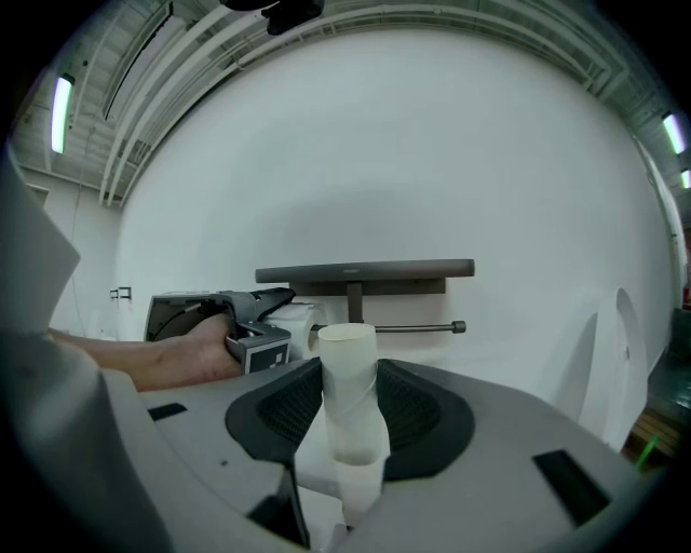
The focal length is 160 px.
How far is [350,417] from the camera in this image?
3.47 inches

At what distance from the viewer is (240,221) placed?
0.374 metres

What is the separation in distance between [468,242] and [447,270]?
156 mm

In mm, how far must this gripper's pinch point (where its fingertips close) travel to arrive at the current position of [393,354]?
205

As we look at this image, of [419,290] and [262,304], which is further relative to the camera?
[419,290]

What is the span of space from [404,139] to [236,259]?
0.498m

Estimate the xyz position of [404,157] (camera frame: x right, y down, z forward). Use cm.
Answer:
(12.0, -26.3, 30.1)

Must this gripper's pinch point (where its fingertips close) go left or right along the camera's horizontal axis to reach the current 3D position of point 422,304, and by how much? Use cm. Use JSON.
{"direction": "right", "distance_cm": 13.4}

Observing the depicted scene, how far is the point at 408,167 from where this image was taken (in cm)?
29.8

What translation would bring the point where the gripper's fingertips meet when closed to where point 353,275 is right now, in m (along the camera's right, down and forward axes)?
(0.012, -0.055, 0.081)

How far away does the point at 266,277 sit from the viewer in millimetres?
211

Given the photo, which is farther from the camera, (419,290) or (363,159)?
(363,159)

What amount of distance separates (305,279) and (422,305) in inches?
7.90

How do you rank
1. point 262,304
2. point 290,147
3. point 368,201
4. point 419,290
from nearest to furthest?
point 262,304
point 419,290
point 368,201
point 290,147

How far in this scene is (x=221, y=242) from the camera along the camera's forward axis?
0.385 meters

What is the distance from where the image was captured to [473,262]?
167mm

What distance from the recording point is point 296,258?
32.7 centimetres

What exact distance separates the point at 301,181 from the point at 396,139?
24.5 centimetres

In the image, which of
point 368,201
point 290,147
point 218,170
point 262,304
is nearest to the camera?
point 262,304

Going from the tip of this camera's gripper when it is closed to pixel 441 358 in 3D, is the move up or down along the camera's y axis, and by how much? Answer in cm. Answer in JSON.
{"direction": "down", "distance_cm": 9.3}

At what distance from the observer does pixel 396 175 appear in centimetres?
30.2

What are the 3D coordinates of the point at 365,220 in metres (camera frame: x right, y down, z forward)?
(0.031, -0.110, 0.307)

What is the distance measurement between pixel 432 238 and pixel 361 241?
134 mm

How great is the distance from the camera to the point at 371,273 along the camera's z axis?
0.602 ft

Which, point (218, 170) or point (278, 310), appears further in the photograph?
point (218, 170)

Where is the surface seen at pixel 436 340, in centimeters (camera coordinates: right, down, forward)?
(15.4, 11.2, 26.0)

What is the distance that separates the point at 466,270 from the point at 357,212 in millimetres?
223
